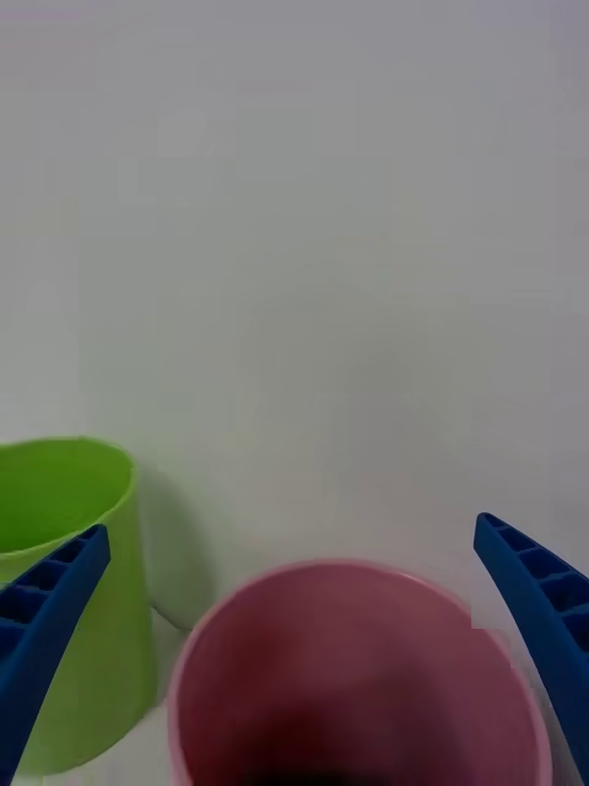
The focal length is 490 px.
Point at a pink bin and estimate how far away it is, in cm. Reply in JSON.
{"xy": [361, 669], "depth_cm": 30.6}
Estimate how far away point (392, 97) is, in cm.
22.9
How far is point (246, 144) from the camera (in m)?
0.28
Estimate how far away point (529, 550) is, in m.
0.12
